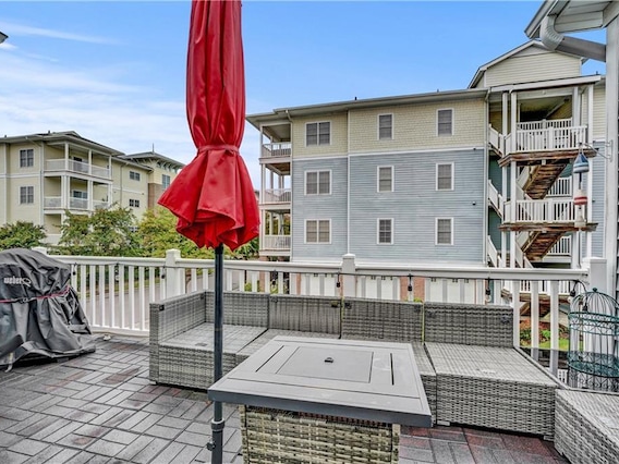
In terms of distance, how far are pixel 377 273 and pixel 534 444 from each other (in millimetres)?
1680

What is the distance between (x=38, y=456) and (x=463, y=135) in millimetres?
11636

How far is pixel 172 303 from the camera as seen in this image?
2814 millimetres

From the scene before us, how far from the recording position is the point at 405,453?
1926 millimetres

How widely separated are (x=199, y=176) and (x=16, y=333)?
9.74 ft

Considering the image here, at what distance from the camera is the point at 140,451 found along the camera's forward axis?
6.34 feet

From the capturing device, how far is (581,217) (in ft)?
10.7

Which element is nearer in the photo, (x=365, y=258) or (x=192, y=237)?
(x=192, y=237)

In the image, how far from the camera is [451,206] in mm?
10650

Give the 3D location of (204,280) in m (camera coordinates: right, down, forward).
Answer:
(-1.17, 0.54, 3.66)

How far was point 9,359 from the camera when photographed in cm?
304

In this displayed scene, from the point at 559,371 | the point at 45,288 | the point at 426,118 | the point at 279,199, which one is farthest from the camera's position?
the point at 279,199

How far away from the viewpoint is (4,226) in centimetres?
1356

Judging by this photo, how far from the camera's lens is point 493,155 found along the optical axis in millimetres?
10645

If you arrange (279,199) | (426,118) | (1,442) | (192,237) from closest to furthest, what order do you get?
(192,237), (1,442), (426,118), (279,199)

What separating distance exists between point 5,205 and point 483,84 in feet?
68.0

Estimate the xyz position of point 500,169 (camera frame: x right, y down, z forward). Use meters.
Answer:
(6.17, -2.03, 10.86)

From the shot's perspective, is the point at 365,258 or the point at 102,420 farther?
the point at 365,258

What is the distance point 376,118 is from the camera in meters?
11.3

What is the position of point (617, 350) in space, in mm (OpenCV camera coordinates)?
(2162, 830, 2382)

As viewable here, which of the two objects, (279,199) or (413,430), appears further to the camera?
(279,199)

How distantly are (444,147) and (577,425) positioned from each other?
33.3 feet

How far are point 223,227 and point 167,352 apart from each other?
1.74 meters
